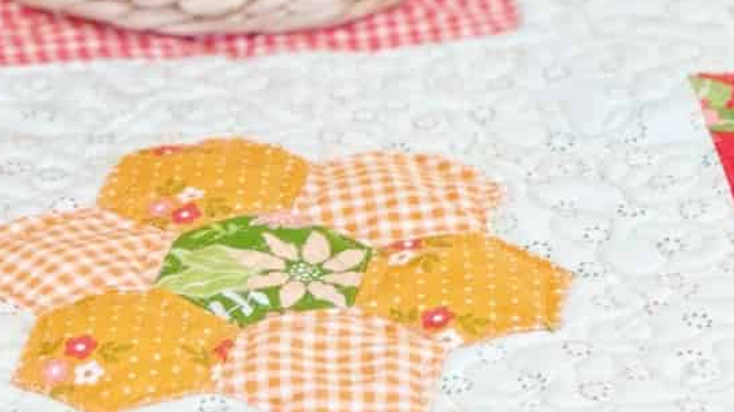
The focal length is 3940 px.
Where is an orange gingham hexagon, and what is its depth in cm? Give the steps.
Pixel: (330, 370)
Edges: (214, 369), (442, 370)
Apparent size = sqrt((442 - 214)**2 + (370 - 369)**2) = 228 px
Actual size ~ 5.5 cm
Depth = focal length * actual size / apparent size = 3940 * 5.5 / 228 = 95.0 cm
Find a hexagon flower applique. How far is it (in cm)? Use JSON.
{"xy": [264, 284], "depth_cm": 97.5}
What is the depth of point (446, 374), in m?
0.942
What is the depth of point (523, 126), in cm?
104.4
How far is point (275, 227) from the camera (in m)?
0.998
